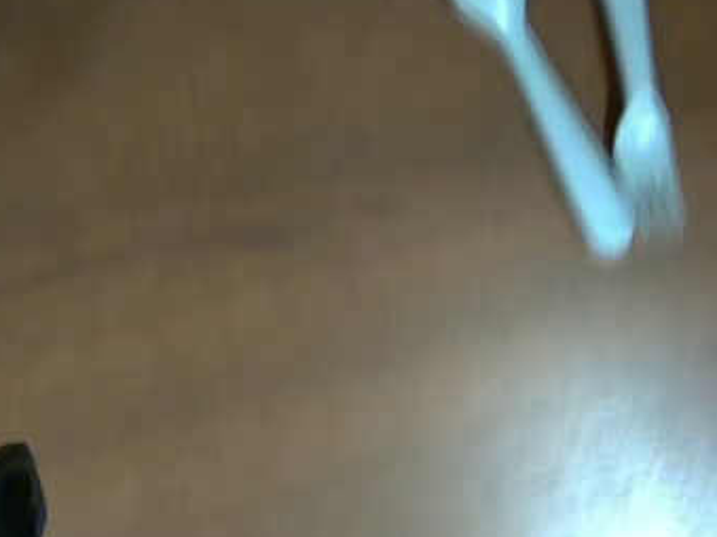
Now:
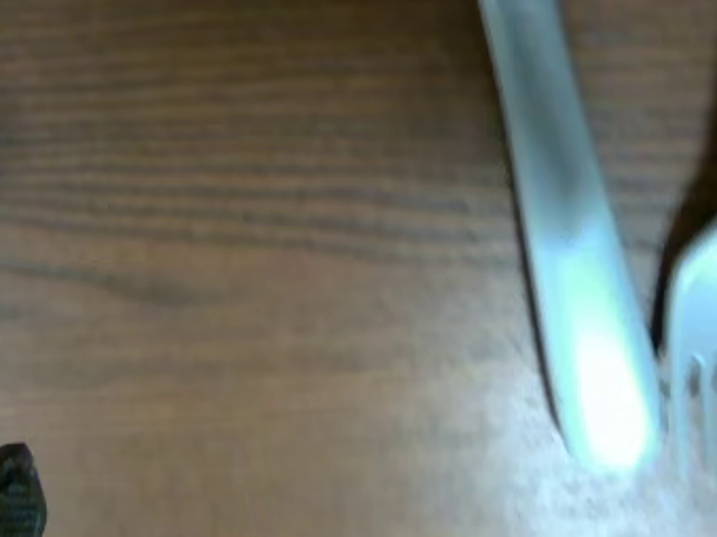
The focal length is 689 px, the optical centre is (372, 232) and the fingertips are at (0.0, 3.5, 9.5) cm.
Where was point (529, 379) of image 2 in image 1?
[560, 218]
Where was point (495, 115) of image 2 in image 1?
[515, 90]
